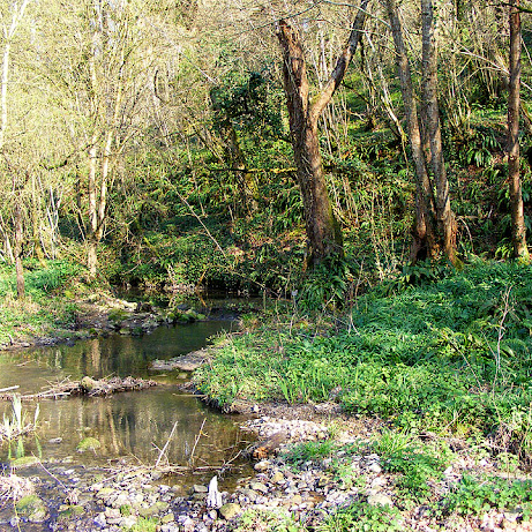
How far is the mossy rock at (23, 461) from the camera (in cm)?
638.7
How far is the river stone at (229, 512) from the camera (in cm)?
508.8
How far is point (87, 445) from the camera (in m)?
6.883
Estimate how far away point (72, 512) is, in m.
5.293
